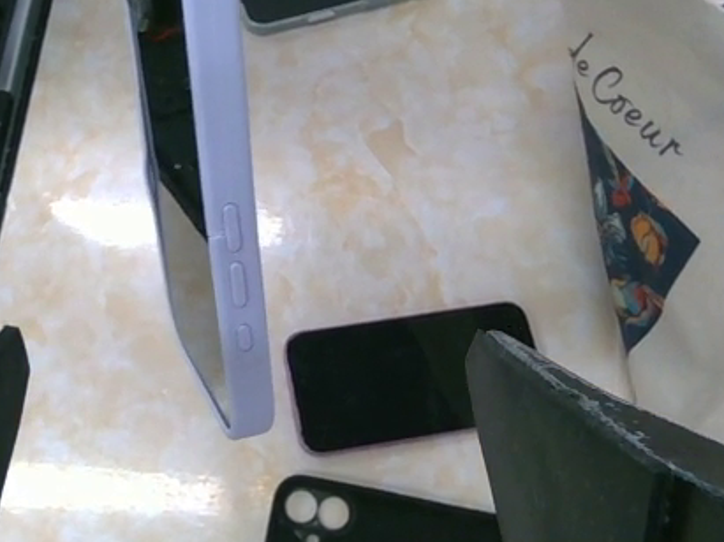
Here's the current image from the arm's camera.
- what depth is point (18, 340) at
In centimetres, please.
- approx. 14.0 cm
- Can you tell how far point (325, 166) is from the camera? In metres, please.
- approx. 0.498 m
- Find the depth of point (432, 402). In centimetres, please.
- approx. 44.2 cm
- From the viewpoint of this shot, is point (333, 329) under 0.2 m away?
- no
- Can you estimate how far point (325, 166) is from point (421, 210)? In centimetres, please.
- approx. 6.9 cm
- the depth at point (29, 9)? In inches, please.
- approx. 20.1 in
